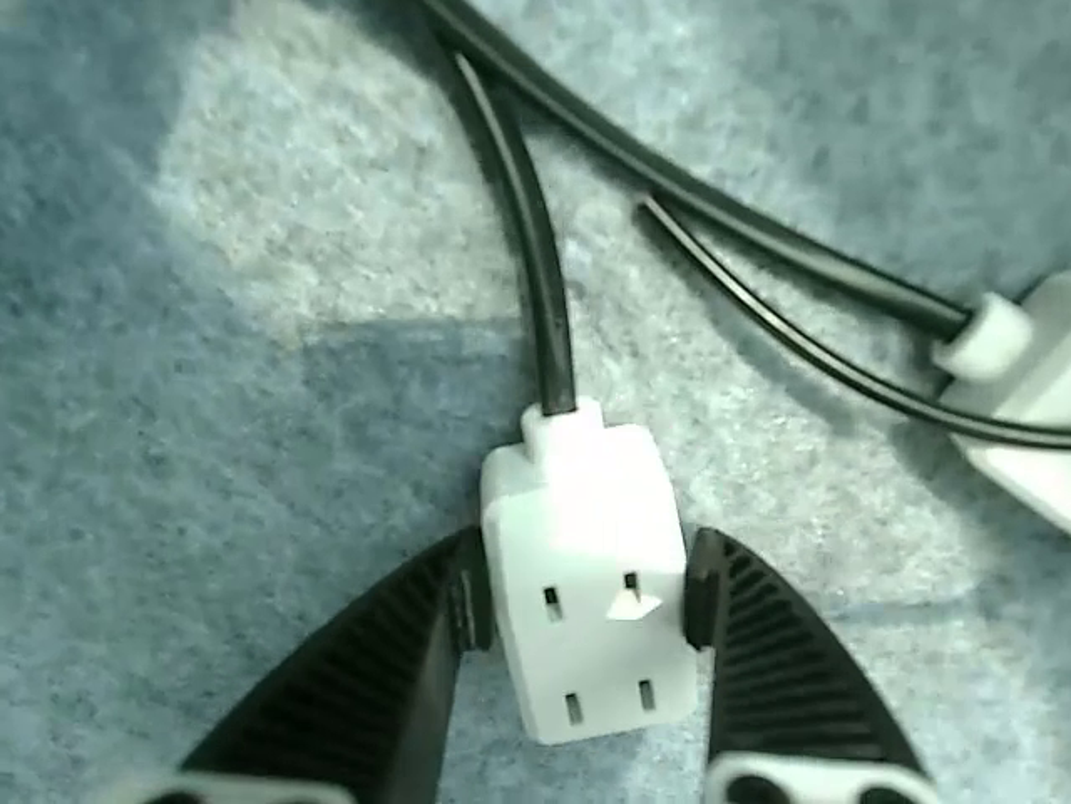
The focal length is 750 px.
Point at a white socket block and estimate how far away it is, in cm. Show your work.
Location: (581, 526)
Edges: (492, 584), (685, 552)
Apparent span = sqrt((685 - 492)^2 + (584 - 552)^2) = 196 px
Actual span ≈ 2.8 cm
Distance from the camera = focal length * actual span / apparent span = 750 * 2.8 / 196 = 10.7 cm
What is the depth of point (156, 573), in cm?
14.0
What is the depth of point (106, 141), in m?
0.10
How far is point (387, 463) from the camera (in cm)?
12.4
